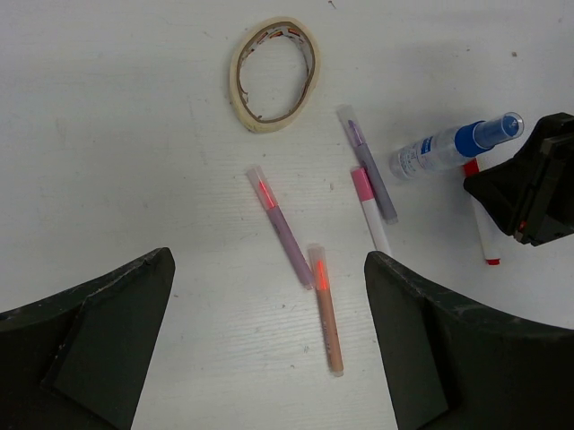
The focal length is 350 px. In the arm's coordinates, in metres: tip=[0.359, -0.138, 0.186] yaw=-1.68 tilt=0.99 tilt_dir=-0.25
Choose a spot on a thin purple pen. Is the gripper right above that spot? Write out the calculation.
Thin purple pen: pixel (257, 179)
Spot straight below the gripper: (236, 254)
Offset right in the image ≈ 0.017 m
Offset up in the image ≈ 0.067 m
Image right, in the arm's axes = (cos(yaw), sin(yaw)) = (cos(-1.68), sin(-1.68)) = (-0.109, -0.994)
Image up, in the arm's axes = (-sin(yaw), cos(yaw)) = (0.994, -0.109)
Move = offset right * image right + offset up * image up = 0.017 * (-0.109, -0.994) + 0.067 * (0.994, -0.109) = (0.065, -0.024) m
Goal = tip + move = (0.359, -0.138) + (0.065, -0.024) = (0.424, -0.162) m
Length of the move = sqrt(0.065^2 + (-0.024)^2) = 0.069 m
Lined up (within 0.02 m)? 0.069 >= 0.02, so no
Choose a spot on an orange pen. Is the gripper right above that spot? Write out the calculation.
Orange pen: pixel (316, 250)
Spot straight below the gripper: (236, 254)
Offset right in the image ≈ 0.072 m
Offset up in the image ≈ 0.004 m
Image right, in the arm's axes = (cos(yaw), sin(yaw)) = (cos(-1.68), sin(-1.68)) = (-0.109, -0.994)
Image up, in the arm's axes = (-sin(yaw), cos(yaw)) = (0.994, -0.109)
Move = offset right * image right + offset up * image up = 0.072 * (-0.109, -0.994) + 0.004 * (0.994, -0.109) = (-0.004, -0.072) m
Goal = tip + move = (0.359, -0.138) + (-0.004, -0.072) = (0.355, -0.210) m
Length of the move = sqrt((-0.004)^2 + (-0.072)^2) = 0.072 m
Lined up (within 0.02 m)? 0.072 >= 0.02, so no
